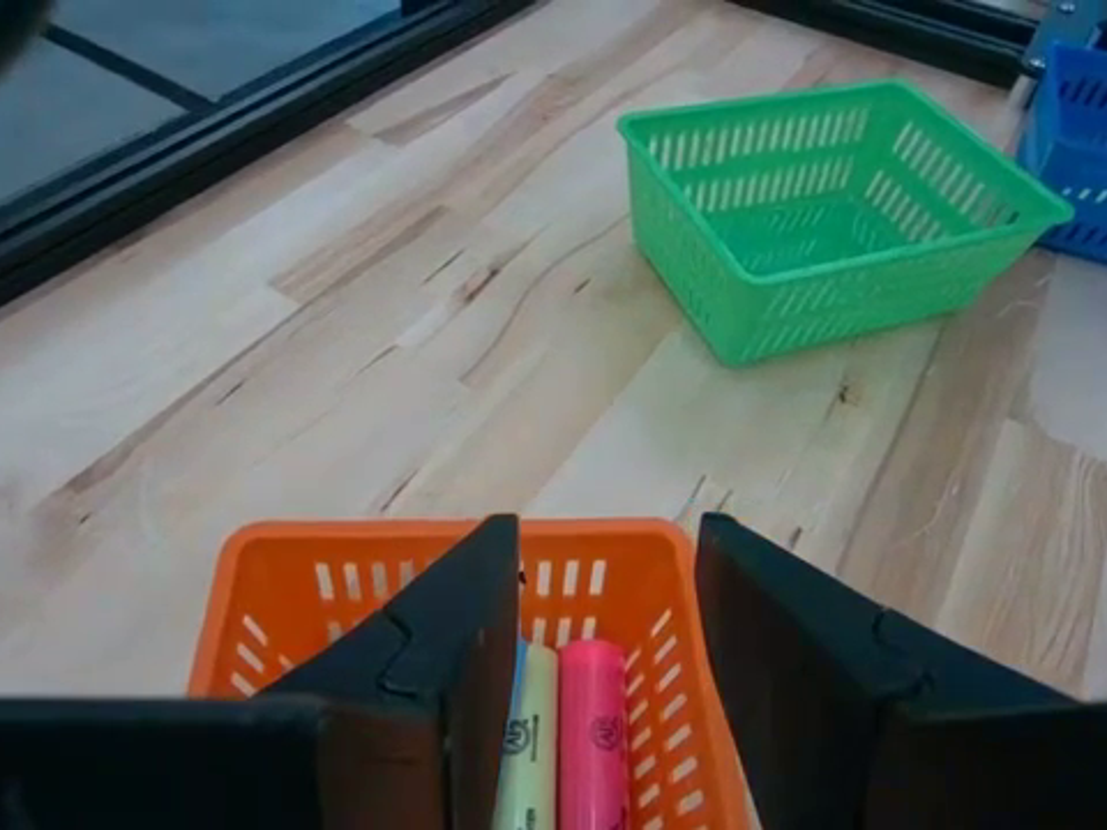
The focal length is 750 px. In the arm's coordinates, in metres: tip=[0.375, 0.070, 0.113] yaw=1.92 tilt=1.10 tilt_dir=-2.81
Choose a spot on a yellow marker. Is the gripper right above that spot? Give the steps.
Yellow marker: pixel (526, 773)
Going straight down, the gripper lands at: (573, 777)
Gap right in the picture ≈ -0.012 m
Gap up in the picture ≈ 0.000 m
Picture right, in the arm's axes = (cos(yaw), sin(yaw)) = (cos(1.92), sin(1.92)) = (-0.342, 0.940)
Picture up, in the arm's axes = (-sin(yaw), cos(yaw)) = (-0.940, -0.342)
Move = gap right * picture right + gap up * picture up = -0.012 * (-0.342, 0.940) + 0.000 * (-0.940, -0.342) = (0.004, -0.011) m
Goal = tip + move = (0.375, 0.070) + (0.004, -0.011) = (0.379, 0.059) m
Distance to move = sqrt(0.004^2 + (-0.011)^2) = 0.012 m
Lined up (within 0.02 m)? 0.012 < 0.02, so yes
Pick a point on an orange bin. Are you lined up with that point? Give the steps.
Orange bin: pixel (312, 575)
Going straight down, the gripper lands at: (573, 777)
Gap right in the picture ≈ -0.066 m
Gap up in the picture ≈ 0.038 m
Picture right, in the arm's axes = (cos(yaw), sin(yaw)) = (cos(1.92), sin(1.92)) = (-0.342, 0.940)
Picture up, in the arm's axes = (-sin(yaw), cos(yaw)) = (-0.940, -0.342)
Move = gap right * picture right + gap up * picture up = -0.066 * (-0.342, 0.940) + 0.038 * (-0.940, -0.342) = (-0.013, -0.075) m
Goal = tip + move = (0.375, 0.070) + (-0.013, -0.075) = (0.362, -0.005) m
Distance to move = sqrt((-0.013)^2 + (-0.075)^2) = 0.076 m
Lined up (within 0.02 m)? 0.076 >= 0.02, so no
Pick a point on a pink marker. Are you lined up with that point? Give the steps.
Pink marker: pixel (593, 676)
Going straight down, the gripper lands at: (573, 777)
Gap right in the picture ≈ 0.006 m
Gap up in the picture ≈ 0.025 m
Picture right, in the arm's axes = (cos(yaw), sin(yaw)) = (cos(1.92), sin(1.92)) = (-0.342, 0.940)
Picture up, in the arm's axes = (-sin(yaw), cos(yaw)) = (-0.940, -0.342)
Move = gap right * picture right + gap up * picture up = 0.006 * (-0.342, 0.940) + 0.025 * (-0.940, -0.342) = (-0.026, -0.003) m
Goal = tip + move = (0.375, 0.070) + (-0.026, -0.003) = (0.349, 0.067) m
Distance to move = sqrt((-0.026)^2 + (-0.003)^2) = 0.026 m
Lined up (within 0.02 m)? 0.026 >= 0.02, so no
